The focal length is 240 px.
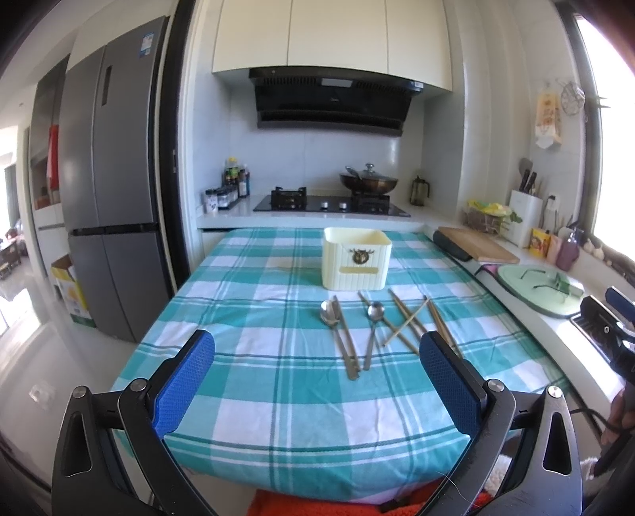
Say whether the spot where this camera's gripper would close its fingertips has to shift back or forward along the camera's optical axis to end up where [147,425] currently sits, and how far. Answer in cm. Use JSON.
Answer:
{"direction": "back", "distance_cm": 8.5}

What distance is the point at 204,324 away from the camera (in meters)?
0.45

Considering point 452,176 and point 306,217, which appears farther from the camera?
point 452,176

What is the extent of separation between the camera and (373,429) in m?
0.26

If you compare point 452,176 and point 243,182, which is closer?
point 452,176

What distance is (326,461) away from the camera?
223 millimetres

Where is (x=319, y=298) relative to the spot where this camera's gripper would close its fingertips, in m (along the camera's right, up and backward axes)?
(0.011, -0.047, -0.439)

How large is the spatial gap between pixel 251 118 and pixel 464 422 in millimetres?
1617

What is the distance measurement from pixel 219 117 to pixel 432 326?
1.35 m

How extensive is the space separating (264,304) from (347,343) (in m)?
0.21

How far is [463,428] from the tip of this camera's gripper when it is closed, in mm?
91

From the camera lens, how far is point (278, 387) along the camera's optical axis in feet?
1.09

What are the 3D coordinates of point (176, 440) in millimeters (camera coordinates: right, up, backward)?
(-183, -233, -220)

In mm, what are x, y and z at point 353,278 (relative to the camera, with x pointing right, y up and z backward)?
(92, -38, -587)

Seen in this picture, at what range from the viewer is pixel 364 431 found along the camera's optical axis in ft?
0.86

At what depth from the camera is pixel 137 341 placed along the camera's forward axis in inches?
47.29

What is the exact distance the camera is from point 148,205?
879 mm

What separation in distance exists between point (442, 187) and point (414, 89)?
562mm

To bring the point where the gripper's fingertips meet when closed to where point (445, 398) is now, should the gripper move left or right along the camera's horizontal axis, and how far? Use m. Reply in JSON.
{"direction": "right", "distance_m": 0.053}

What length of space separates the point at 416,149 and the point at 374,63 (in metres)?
0.68

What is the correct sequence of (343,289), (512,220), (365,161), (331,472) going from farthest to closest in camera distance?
(365,161)
(512,220)
(343,289)
(331,472)

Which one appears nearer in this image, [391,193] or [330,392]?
[330,392]

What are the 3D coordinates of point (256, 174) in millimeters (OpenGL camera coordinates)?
(-366, 555, -1447)

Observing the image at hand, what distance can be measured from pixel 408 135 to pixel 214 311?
60.05 inches

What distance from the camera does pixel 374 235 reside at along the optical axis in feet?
2.15

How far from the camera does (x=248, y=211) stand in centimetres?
107.6

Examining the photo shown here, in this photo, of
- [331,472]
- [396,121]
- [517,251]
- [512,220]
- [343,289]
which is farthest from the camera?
[396,121]
